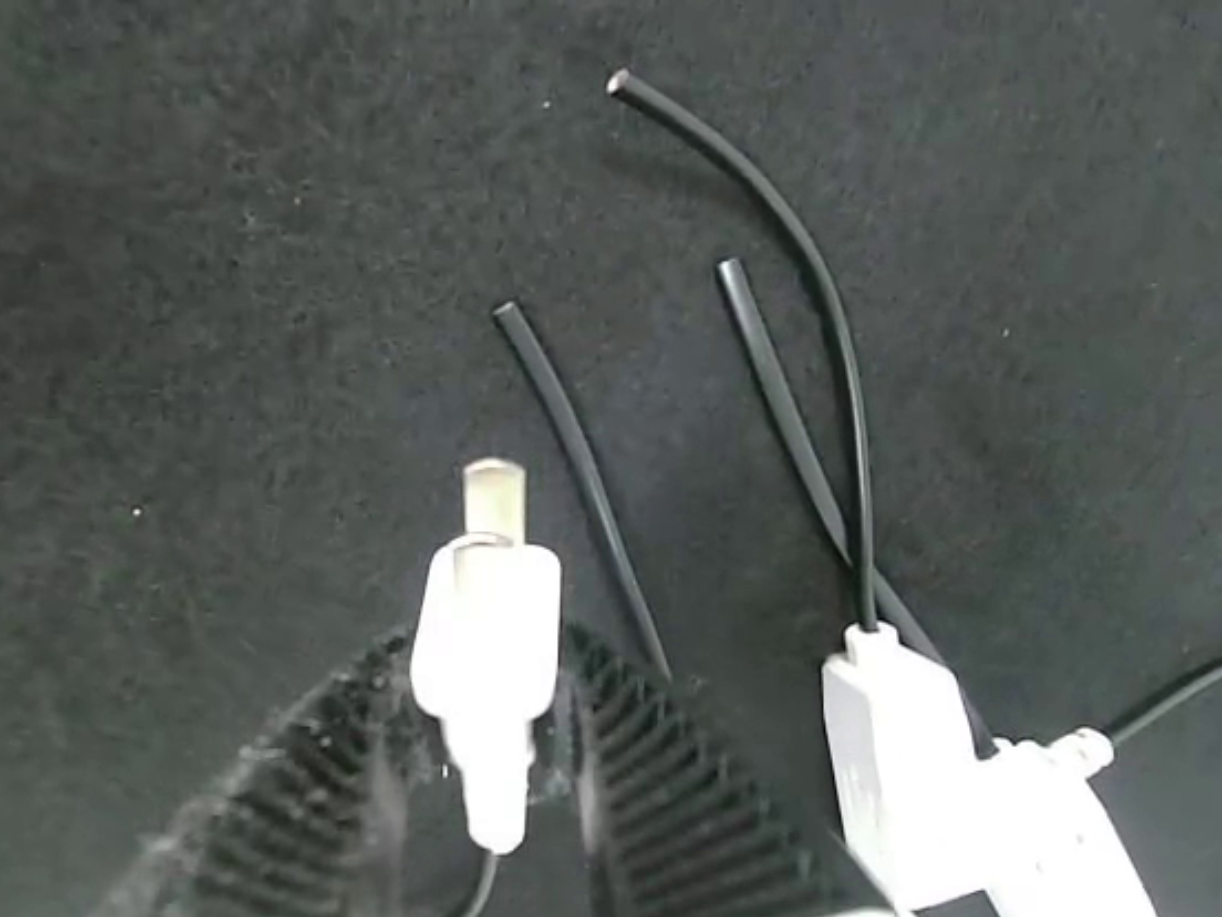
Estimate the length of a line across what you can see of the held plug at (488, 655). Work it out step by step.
Actual size ≈ 1.7 cm
Edges: (414, 646), (559, 664)
Apparent size = sqrt((559 - 414)^2 + (664 - 646)^2) = 146 px
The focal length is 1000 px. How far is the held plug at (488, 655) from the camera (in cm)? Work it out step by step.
Depth = focal length * actual size / apparent size = 1000 * 1.7 / 146 = 11.6 cm
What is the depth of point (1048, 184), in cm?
20.7
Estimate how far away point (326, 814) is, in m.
0.10
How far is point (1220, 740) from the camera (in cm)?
25.5
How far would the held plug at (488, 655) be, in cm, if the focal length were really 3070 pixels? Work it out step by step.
Depth = focal length * actual size / apparent size = 3070 * 1.7 / 146 = 35.7 cm
